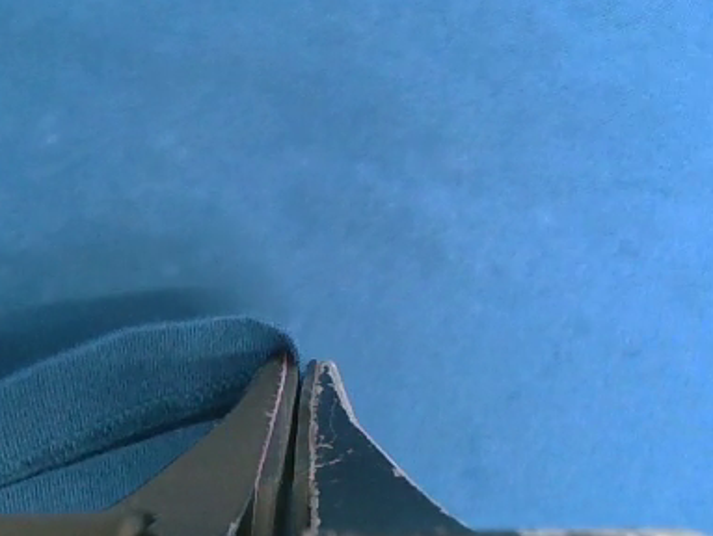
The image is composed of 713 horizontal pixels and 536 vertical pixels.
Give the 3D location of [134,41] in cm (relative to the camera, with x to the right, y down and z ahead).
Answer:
(-4.4, -4.4, 14.0)

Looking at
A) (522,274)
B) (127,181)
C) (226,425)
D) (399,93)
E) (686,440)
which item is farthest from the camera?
(686,440)

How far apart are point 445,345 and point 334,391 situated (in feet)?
0.257

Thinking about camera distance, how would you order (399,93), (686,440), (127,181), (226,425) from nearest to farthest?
(226,425)
(127,181)
(399,93)
(686,440)

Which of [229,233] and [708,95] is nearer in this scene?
[229,233]

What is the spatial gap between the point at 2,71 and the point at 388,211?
0.290ft

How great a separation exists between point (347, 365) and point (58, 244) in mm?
74

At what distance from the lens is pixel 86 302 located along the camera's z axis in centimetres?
14.8

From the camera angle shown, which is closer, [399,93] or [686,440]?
[399,93]

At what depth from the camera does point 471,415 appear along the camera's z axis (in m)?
0.204

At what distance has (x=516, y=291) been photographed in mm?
201

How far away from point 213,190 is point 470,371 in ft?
0.291

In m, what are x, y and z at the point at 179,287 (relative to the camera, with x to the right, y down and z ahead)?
(-0.038, 0.004, 0.157)

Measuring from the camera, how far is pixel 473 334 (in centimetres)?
19.7

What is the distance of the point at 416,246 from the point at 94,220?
0.077 metres

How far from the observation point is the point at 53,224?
14.1cm

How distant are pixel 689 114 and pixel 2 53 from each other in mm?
184

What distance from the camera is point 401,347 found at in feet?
0.615

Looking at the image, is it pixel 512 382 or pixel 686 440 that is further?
pixel 686 440

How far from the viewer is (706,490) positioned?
264mm

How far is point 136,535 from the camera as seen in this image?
39mm

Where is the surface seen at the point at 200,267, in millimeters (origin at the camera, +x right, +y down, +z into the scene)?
(-34, 0, 157)

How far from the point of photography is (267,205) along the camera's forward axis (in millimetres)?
161
